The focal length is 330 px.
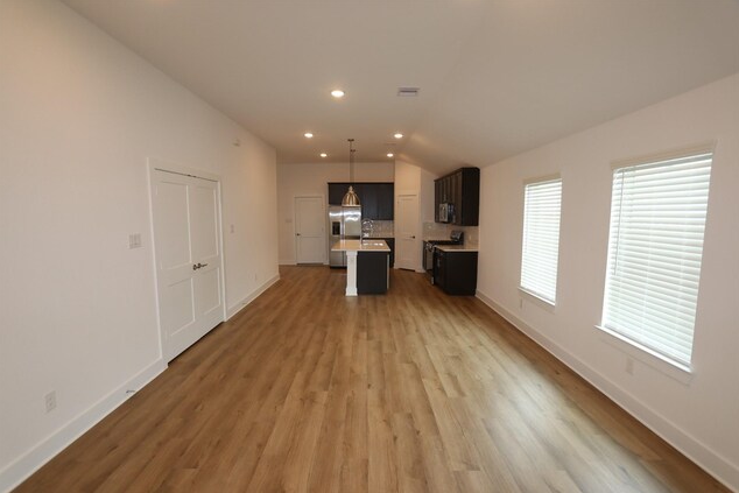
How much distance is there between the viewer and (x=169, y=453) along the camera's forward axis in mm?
2110

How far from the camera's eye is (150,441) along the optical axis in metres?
2.23

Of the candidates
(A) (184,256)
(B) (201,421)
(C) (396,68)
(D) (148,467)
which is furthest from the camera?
(A) (184,256)

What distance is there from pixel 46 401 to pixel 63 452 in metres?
0.37

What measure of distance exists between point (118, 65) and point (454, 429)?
3857mm

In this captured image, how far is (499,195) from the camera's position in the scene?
17.5 ft

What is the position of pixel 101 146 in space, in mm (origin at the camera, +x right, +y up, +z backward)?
(-2042, 765, -2503)

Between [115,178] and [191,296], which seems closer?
[115,178]

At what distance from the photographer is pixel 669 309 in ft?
7.57

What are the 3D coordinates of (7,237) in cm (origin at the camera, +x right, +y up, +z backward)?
(-202, 5, -183)

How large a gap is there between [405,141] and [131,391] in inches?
218

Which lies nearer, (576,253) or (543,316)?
(576,253)

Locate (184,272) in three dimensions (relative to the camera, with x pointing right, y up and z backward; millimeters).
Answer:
(-2048, -284, -3634)

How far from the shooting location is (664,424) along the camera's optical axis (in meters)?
2.27

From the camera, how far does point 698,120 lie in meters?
2.07

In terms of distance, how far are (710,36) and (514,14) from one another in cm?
100

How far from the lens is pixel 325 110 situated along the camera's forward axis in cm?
429

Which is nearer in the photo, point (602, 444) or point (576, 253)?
point (602, 444)

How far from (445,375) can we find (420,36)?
294 centimetres

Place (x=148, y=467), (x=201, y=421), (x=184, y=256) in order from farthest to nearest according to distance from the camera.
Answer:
(x=184, y=256), (x=201, y=421), (x=148, y=467)

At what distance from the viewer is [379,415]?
2.53 m

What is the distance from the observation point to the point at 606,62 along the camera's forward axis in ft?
7.07

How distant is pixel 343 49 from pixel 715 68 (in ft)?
7.91
